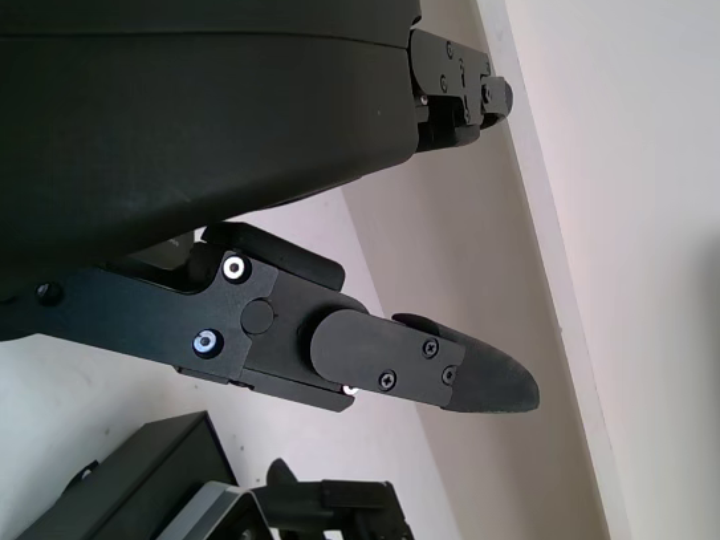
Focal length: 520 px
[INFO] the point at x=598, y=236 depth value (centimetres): 70.8
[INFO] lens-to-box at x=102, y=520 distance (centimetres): 19.9
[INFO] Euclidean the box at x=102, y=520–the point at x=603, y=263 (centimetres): 69.3
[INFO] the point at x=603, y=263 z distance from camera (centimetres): 72.2
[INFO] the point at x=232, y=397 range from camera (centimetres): 37.1
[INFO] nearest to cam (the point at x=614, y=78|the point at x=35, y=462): point at x=35, y=462
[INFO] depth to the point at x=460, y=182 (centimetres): 65.4
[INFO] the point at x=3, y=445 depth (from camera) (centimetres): 21.0
